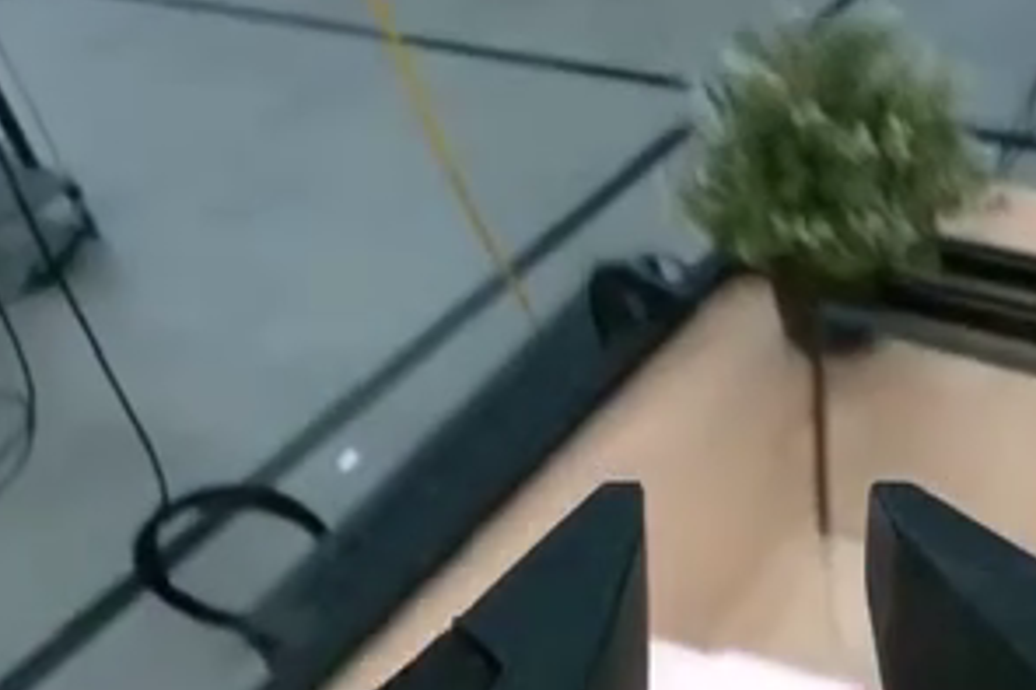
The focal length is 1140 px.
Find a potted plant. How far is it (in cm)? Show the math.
Position in the image: (834, 138)
Endpoints: (698, 113), (984, 182)
Apparent size = √((984 - 698)² + (182 - 113)²) = 294 px
Real size ≈ 17.1 cm
Distance from the camera = focal length × real size / apparent size = 1140 × 17.1 / 294 = 66.3 cm
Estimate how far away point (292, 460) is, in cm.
208.0
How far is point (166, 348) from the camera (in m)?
2.435
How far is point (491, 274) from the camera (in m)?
2.511
